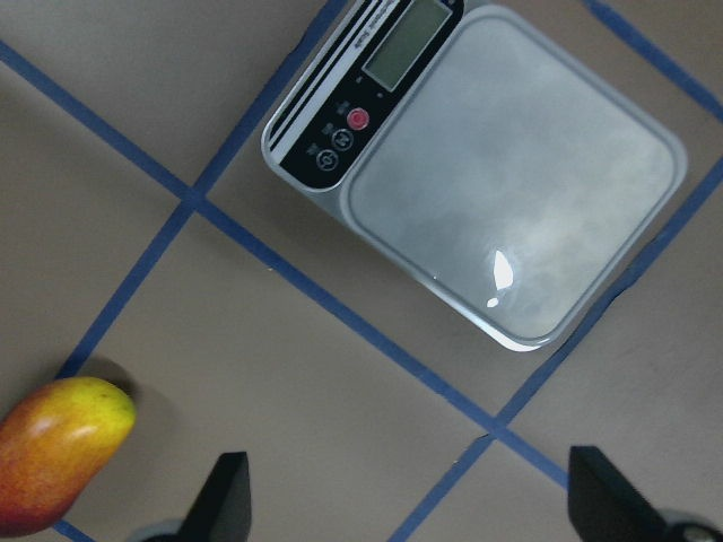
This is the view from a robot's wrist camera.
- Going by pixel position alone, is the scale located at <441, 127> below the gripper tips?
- No.
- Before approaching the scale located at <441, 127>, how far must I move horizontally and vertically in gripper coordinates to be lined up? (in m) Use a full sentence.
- The alignment correction needed for the scale located at <441, 127> in gripper coordinates is 0.027 m to the right and 0.121 m up.
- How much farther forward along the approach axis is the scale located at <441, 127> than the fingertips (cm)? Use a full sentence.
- The forward distance from the fingertips along the gripper's pointing direction to the scale located at <441, 127> is 13.3 cm.
